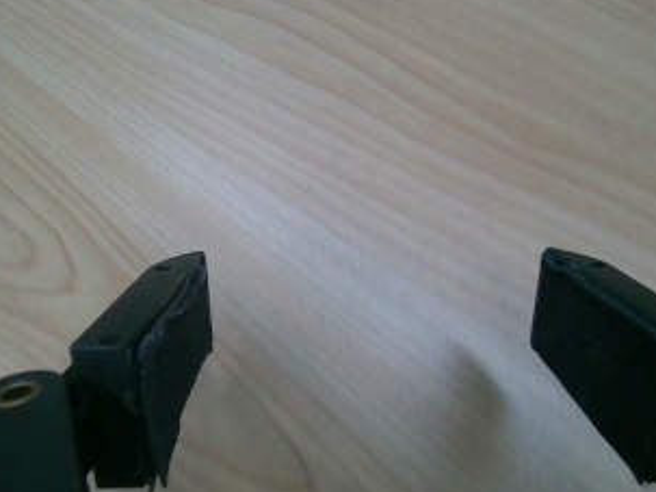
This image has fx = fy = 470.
**So how far away from us is the spot at pixel x=102, y=412 in this picture?**
65mm

**If you measured from the camera, would the spot at pixel x=527, y=59 or the spot at pixel x=120, y=449 be closer?**
the spot at pixel x=120, y=449

**Of the spot at pixel x=624, y=63 and the spot at pixel x=637, y=213, which sits deeper in the scene?**
the spot at pixel x=624, y=63

**Along the viewing direction, how far away is the spot at pixel x=94, y=300?**
125mm

**I'd like the distance from the camera to the spot at pixel x=299, y=31.**
178mm

